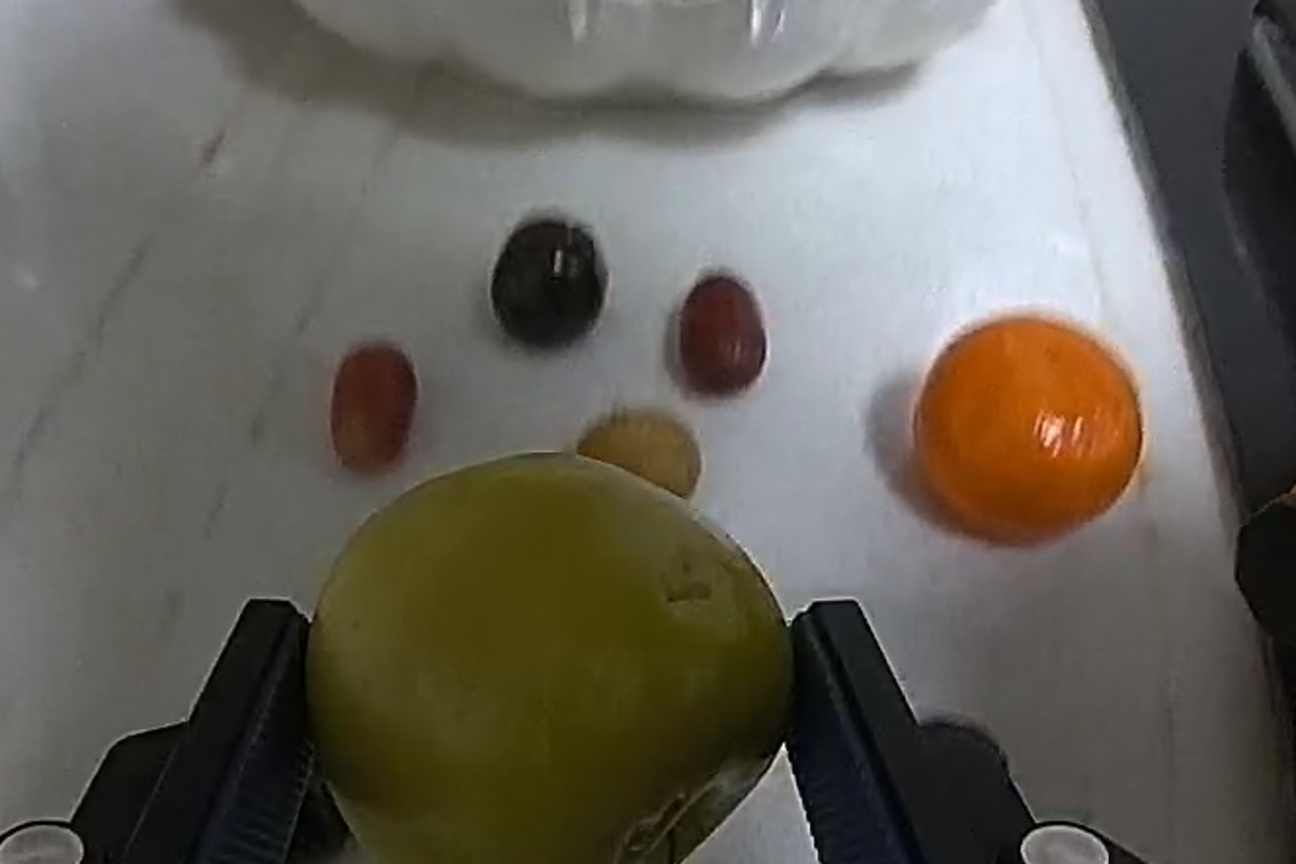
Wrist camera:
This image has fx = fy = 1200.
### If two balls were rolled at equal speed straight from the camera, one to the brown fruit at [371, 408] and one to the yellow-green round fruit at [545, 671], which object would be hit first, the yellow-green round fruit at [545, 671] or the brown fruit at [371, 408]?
the yellow-green round fruit

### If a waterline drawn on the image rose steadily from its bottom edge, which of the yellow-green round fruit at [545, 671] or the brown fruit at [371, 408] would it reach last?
the brown fruit

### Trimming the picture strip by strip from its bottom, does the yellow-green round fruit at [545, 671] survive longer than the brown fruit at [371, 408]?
no

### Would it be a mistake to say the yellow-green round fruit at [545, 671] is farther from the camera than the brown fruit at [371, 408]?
yes

